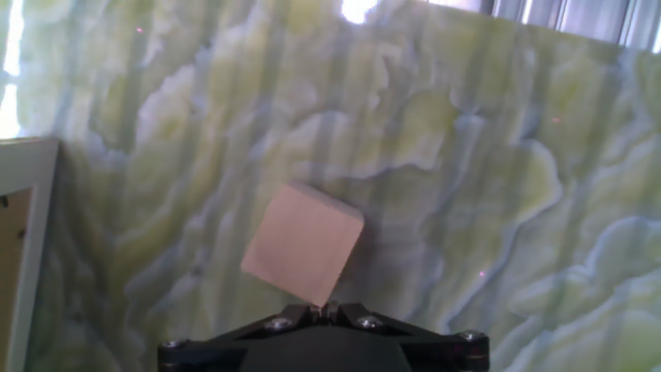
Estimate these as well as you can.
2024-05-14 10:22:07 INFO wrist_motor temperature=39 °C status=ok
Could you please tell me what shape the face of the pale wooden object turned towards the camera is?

Roughly square

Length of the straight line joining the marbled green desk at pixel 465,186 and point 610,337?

My estimate is 13.1 cm.

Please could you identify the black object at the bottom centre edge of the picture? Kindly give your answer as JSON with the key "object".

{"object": "robot gripper"}

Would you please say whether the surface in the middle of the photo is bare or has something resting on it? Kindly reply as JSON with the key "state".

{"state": "has something resting on it"}

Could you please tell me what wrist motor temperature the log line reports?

39 °C

